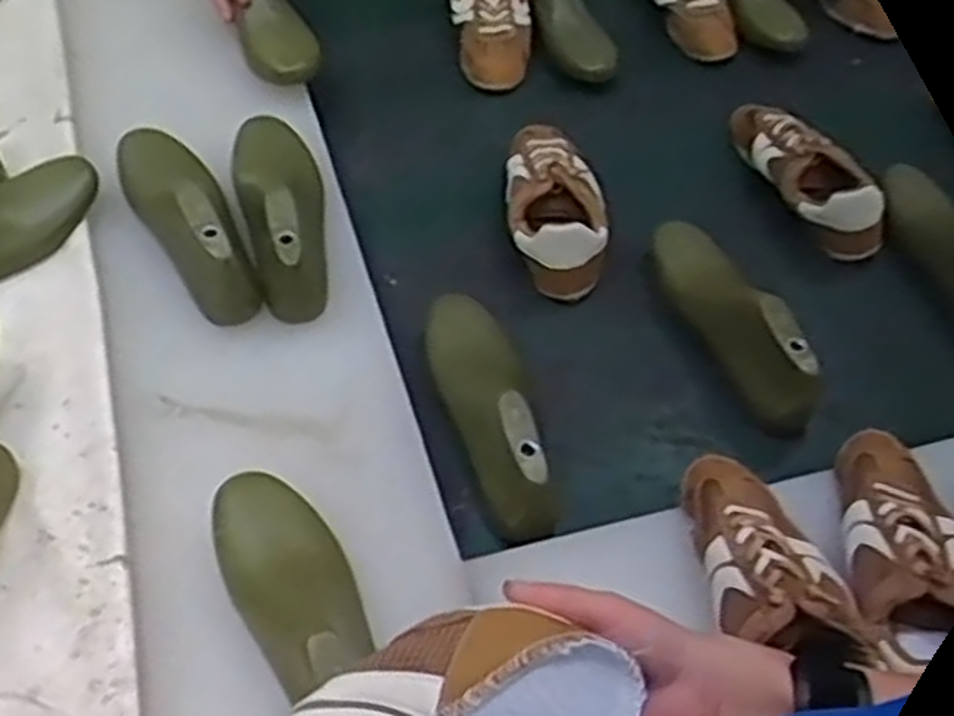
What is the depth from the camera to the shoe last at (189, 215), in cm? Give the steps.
Edge pixels: (131, 129), (255, 315)
Real size across the line of sight ~ 19.8 cm
Apparent size = sqrt((255 - 131)**2 + (315 - 129)**2) = 224 px
Focal length ~ 990 px
Distance from the camera = focal length * real size / apparent size = 990 * 19.8 / 224 = 87.5 cm
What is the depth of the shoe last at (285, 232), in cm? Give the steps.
Edge pixels: (259, 116), (315, 319)
Real size across the line of sight ~ 18.9 cm
Apparent size = sqrt((315 - 259)**2 + (319 - 116)**2) = 211 px
Distance from the camera = focal length * real size / apparent size = 990 * 18.9 / 211 = 88.7 cm
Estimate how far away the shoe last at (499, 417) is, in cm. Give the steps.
Edge pixels: (446, 294), (543, 537)
Real size across the line of sight ~ 21.4 cm
Apparent size = sqrt((543 - 446)**2 + (537 - 294)**2) = 262 px
Distance from the camera = focal length * real size / apparent size = 990 * 21.4 / 262 = 80.9 cm
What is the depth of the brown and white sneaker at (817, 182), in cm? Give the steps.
Edge pixels: (747, 104), (878, 252)
Real size across the line of sight ~ 21.1 cm
Apparent size = sqrt((878 - 747)**2 + (252 - 104)**2) = 198 px
Distance from the camera = focal length * real size / apparent size = 990 * 21.1 / 198 = 105.5 cm
